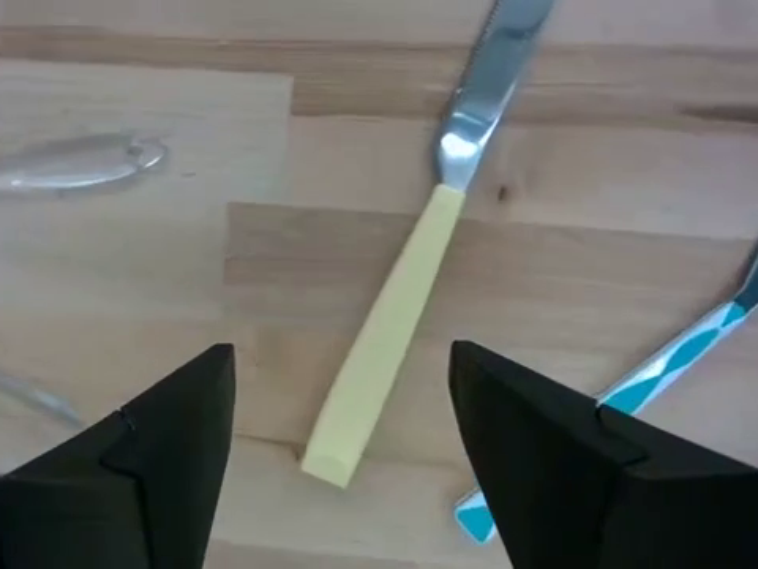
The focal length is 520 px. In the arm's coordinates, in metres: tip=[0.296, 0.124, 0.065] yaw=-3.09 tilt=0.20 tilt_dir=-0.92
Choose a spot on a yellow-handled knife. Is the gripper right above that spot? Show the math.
Yellow-handled knife: pixel (394, 331)
Going straight down, the gripper lands at: (360, 293)
Error right in the image ≈ 0.012 m
Error up in the image ≈ -0.012 m
Image right, in the arm's axes = (cos(yaw), sin(yaw)) = (cos(-3.09), sin(-3.09)) = (-0.999, -0.052)
Image up, in the arm's axes = (-sin(yaw), cos(yaw)) = (0.052, -0.999)
Move = error right × image right + error up × image up = 0.012 × (-0.999, -0.052) + (-0.012) × (0.052, -0.999) = (-0.013, 0.011) m
Goal = tip + move = (0.296, 0.124) + (-0.013, 0.011) = (0.283, 0.135) m
Distance to move = √((-0.013)² + 0.011²) = 0.017 m
Lined up (within 0.02 m)? 0.017 < 0.02, so yes
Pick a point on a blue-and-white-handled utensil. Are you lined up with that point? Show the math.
Blue-and-white-handled utensil: pixel (727, 331)
Going straight down, the gripper lands at: (360, 293)
Error right in the image ≈ 0.122 m
Error up in the image ≈ -0.010 m
Image right, in the arm's axes = (cos(yaw), sin(yaw)) = (cos(-3.09), sin(-3.09)) = (-0.999, -0.052)
Image up, in the arm's axes = (-sin(yaw), cos(yaw)) = (0.052, -0.999)
Move = error right × image right + error up × image up = 0.122 × (-0.999, -0.052) + (-0.010) × (0.052, -0.999) = (-0.122, 0.004) m
Goal = tip + move = (0.296, 0.124) + (-0.122, 0.004) = (0.174, 0.128) m
Distance to move = √((-0.122)² + 0.004²) = 0.122 m
Lined up (within 0.02 m)? 0.122 ≥ 0.02, so no
